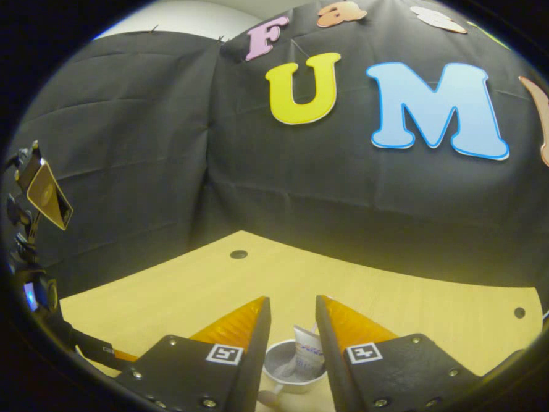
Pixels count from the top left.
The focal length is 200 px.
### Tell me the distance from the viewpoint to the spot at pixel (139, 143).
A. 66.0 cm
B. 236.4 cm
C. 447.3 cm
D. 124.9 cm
A. 66.0 cm

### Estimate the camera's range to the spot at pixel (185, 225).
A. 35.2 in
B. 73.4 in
A. 35.2 in

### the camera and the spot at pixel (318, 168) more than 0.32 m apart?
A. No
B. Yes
B. Yes

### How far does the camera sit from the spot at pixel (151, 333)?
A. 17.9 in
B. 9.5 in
B. 9.5 in

